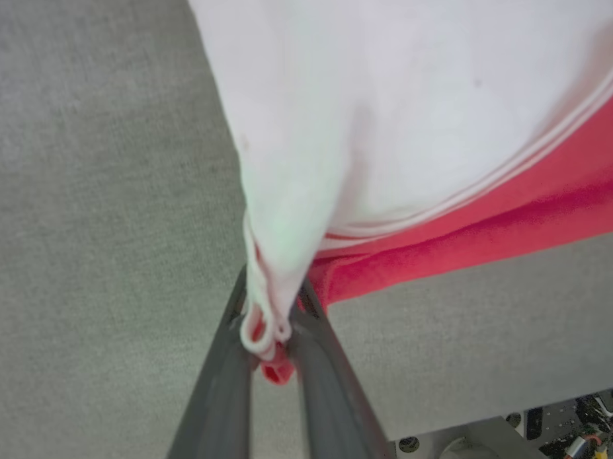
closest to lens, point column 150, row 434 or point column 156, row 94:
Point column 156, row 94.
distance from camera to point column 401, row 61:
10.6 cm.
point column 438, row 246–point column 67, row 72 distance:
14.6 cm.
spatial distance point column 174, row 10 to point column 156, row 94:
2.8 cm.
